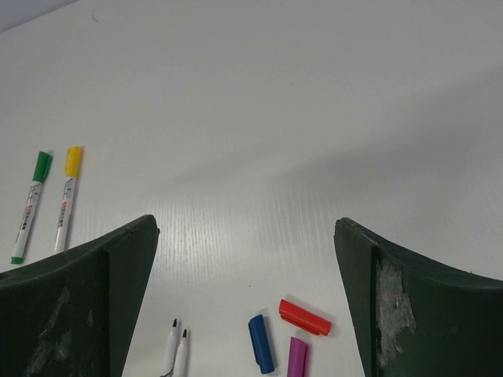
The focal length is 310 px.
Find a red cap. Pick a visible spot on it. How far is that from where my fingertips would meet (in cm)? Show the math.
Where the fingertips would meet: at (251, 221), depth ~ 14.9 cm
Red cap: at (294, 314), depth ~ 24.0 cm
Ahead = object depth - fingertip depth = 24.0 - 14.9 = 9.1 cm
Right of the fingertips ~ 3.2 cm
Down from the fingertips ~ 8.3 cm
Straight-line distance = sqrt(ahead**2 + right**2 + down**2) = sqrt(9.1**2 + 3.2**2 + 8.3**2) = 12.7 cm
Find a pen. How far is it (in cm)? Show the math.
Location: (44, 160)
Edge pixels: (17, 263), (46, 153)
Apparent size = sqrt((46 - 17)**2 + (263 - 153)**2) = 114 px
Real size ~ 13.6 cm
Depth = focal length * real size / apparent size = 310 * 13.6 / 114 = 37.0 cm
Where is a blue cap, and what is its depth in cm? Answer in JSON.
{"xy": [255, 325], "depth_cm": 24.6}
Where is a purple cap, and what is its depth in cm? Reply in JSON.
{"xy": [299, 349], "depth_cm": 23.2}
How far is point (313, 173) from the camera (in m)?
0.28
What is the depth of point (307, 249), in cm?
26.3
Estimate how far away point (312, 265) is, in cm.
25.7
